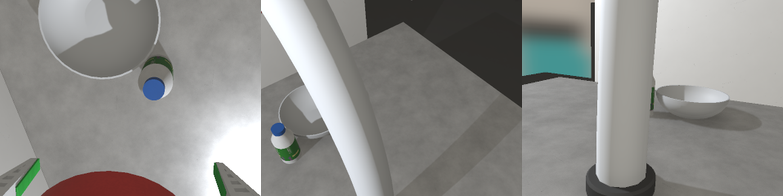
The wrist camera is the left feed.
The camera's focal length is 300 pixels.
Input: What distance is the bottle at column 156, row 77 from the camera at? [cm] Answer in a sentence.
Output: Relative to the camera, the bottle at column 156, row 77 sits at a depth of 41.3 cm.
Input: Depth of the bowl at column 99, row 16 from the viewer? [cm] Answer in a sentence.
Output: Relative to the camera, the bowl at column 99, row 16 sits at a depth of 50.7 cm.
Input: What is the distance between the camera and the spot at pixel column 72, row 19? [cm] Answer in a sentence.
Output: The spot at pixel column 72, row 19 appears at a camera distance of 51.0 cm.
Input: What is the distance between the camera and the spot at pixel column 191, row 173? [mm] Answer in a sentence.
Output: The camera is separated from the spot at pixel column 191, row 173 by 582 mm.
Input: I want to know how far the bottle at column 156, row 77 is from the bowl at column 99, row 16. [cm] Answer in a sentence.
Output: The distance separating the bottle at column 156, row 77 and the bowl at column 99, row 16 is roughly 16.9 cm.
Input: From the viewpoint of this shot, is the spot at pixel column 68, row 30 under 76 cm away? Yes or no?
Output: yes
